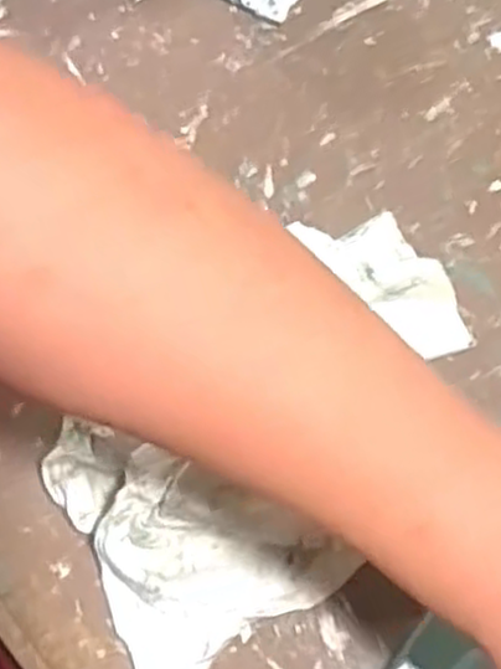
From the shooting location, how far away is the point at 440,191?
1.458 feet

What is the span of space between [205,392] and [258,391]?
13mm

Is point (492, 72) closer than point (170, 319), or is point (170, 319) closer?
point (170, 319)

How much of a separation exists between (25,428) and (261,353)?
22.7 centimetres

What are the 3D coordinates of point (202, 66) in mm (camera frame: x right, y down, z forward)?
(-25, -140, 463)

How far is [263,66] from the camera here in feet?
1.530

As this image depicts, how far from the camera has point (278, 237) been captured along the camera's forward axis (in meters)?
0.223

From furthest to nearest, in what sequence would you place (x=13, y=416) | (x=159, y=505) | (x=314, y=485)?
(x=13, y=416) → (x=159, y=505) → (x=314, y=485)

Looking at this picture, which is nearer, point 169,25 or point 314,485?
point 314,485

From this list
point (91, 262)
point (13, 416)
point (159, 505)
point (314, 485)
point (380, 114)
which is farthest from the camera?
point (380, 114)

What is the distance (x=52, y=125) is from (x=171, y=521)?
0.716 ft

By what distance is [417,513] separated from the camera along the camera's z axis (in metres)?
0.230

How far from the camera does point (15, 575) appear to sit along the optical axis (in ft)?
1.278

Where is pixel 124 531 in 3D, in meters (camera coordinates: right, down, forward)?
(-0.052, 0.081, 0.371)

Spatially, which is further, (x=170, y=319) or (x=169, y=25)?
(x=169, y=25)

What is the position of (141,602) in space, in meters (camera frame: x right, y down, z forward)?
(-0.046, 0.114, 0.384)

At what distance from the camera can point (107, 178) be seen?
19.8 cm

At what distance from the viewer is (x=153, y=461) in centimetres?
36.2

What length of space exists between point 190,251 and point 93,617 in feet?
0.774

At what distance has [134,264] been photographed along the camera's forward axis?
0.198m

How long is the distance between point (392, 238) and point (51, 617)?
228 mm

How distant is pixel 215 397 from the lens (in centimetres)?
21.3
